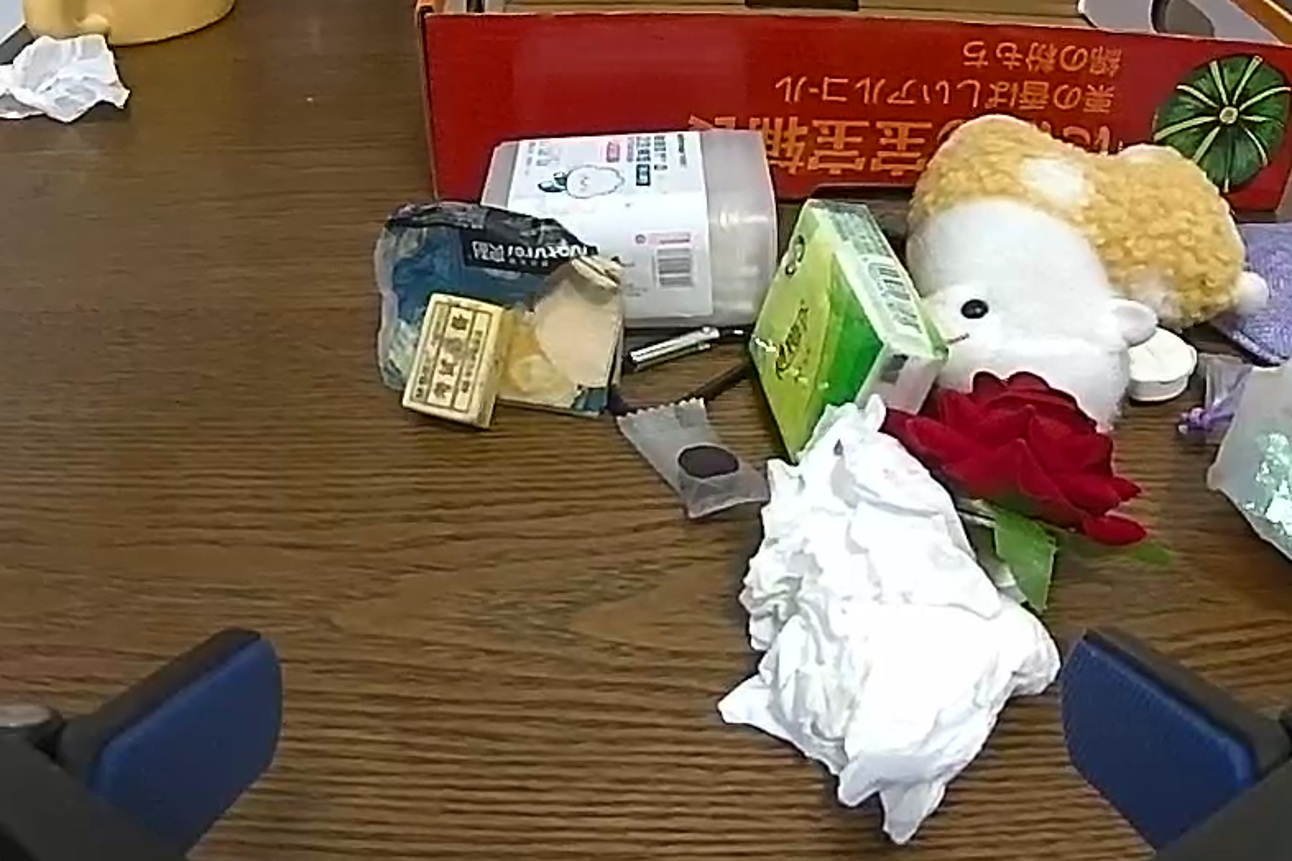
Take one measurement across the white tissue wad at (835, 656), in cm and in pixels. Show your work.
Real size ≈ 5.8 cm
Edge pixels: (767, 731), (959, 521)
Size in pixels = √((959 − 767)² + (731 − 521)²) = 285 px
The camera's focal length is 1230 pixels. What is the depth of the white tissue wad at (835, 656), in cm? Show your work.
Depth = focal length × real size / size in pixels = 1230 × 5.8 / 285 = 25.0 cm
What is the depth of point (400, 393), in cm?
33.7
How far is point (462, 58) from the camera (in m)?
0.395
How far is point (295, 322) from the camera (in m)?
0.367
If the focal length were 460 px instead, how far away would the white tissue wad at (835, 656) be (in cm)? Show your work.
Depth = focal length × real size / size in pixels = 460 × 5.8 / 285 = 9.4 cm
